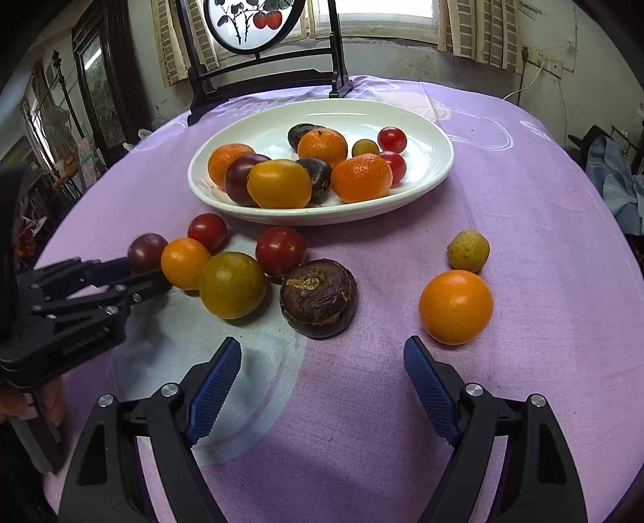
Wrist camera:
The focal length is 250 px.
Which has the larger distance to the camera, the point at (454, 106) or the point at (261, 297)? The point at (454, 106)
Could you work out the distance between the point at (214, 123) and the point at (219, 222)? 0.341 meters
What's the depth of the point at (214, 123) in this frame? 0.369 meters
